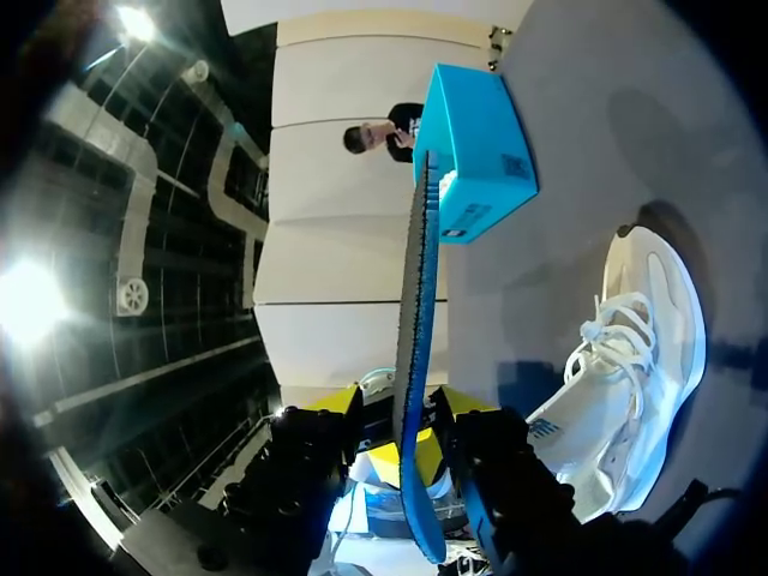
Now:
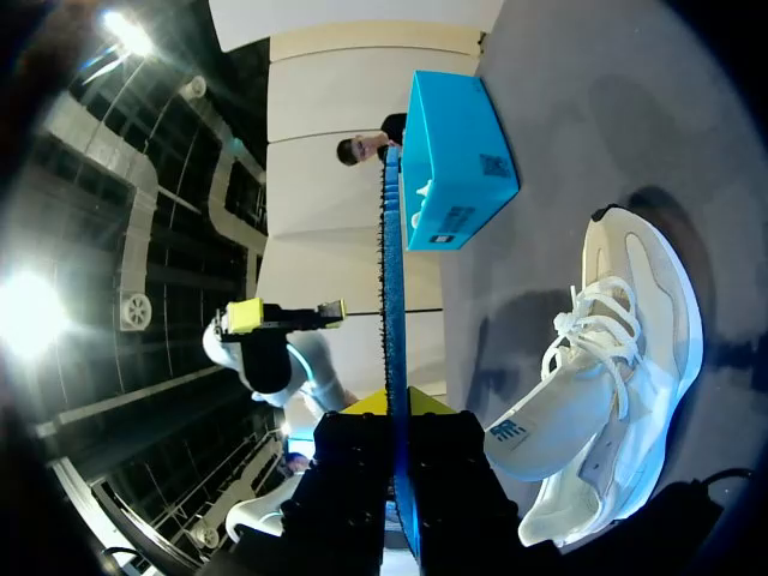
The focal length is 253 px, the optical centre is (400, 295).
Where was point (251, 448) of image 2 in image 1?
[245, 433]
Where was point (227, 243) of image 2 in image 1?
[225, 227]
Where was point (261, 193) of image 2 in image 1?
[260, 178]
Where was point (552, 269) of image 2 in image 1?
[566, 272]
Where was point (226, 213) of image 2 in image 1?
[225, 197]
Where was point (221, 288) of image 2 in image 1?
[218, 272]
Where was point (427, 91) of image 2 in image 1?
[449, 86]
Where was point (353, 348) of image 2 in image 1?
[353, 336]
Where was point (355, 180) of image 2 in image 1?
[362, 168]
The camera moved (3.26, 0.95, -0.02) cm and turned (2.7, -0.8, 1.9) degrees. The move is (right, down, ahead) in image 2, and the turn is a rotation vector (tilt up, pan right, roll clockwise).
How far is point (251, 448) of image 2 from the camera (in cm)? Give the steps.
Match in image 1: (245, 433)
Lens distortion: too large to triangulate
Estimated depth ≈ 497.8 cm
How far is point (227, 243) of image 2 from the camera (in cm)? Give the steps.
Match in image 1: (225, 227)
Lens distortion: too large to triangulate
Estimated depth ≈ 463.2 cm
